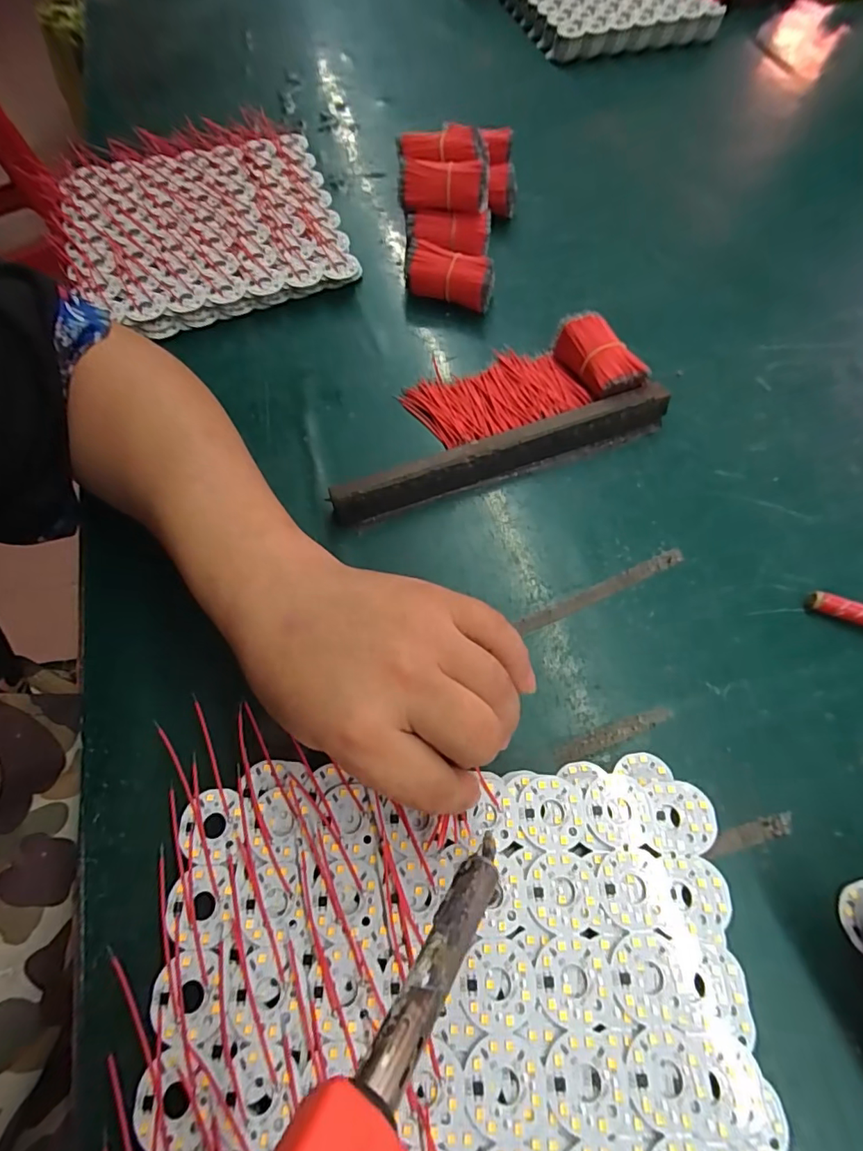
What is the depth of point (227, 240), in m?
0.433
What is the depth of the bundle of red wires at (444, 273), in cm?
41.0
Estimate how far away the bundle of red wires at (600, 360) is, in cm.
36.6
